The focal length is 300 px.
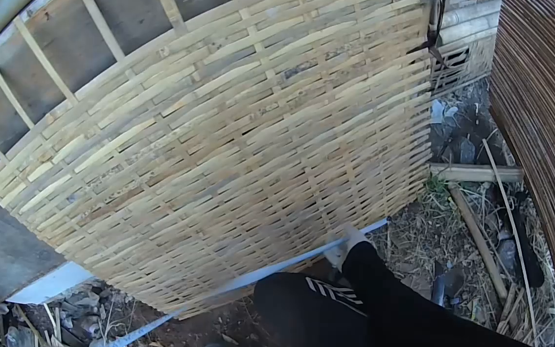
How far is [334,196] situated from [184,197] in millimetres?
386

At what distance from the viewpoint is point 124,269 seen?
2.207 feet

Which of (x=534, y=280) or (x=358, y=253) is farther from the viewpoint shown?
(x=534, y=280)

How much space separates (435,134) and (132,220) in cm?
104.3

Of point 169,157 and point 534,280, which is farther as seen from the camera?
point 534,280

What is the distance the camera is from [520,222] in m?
0.81

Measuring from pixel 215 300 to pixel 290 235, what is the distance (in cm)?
35.8

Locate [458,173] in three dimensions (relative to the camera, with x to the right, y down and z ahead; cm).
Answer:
(65.2, 0.0, 95.0)

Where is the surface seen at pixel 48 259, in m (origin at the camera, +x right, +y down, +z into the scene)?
(-0.755, 0.278, 0.746)

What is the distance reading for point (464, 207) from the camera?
3.007ft

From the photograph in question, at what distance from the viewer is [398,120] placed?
709mm

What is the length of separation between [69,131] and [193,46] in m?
0.26

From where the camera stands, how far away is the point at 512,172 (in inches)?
33.80

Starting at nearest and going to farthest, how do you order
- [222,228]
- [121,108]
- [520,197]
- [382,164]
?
[121,108], [222,228], [382,164], [520,197]

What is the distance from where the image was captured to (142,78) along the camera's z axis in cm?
42.8

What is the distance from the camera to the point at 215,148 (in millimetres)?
562

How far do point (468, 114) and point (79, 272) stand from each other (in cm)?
173.7

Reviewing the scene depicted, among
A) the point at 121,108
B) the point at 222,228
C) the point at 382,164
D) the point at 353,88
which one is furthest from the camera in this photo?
the point at 382,164

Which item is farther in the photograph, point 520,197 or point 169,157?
point 520,197

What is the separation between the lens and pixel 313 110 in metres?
0.59

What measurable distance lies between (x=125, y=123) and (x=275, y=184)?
352 mm

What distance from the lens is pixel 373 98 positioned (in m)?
0.64

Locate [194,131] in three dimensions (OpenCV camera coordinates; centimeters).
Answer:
(-14.8, -7.6, 52.0)
